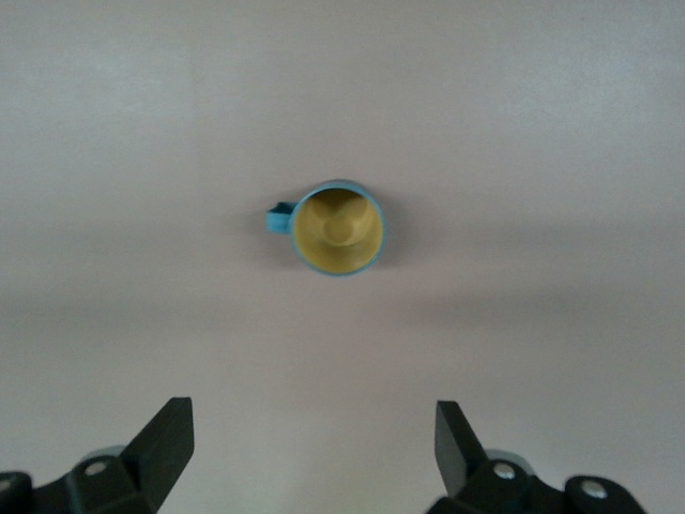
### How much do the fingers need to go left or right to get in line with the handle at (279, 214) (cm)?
4.5 cm left

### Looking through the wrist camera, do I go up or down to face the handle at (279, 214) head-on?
up

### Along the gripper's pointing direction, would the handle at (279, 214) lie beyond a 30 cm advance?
no

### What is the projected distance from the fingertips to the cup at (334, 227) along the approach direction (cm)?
29.5 cm

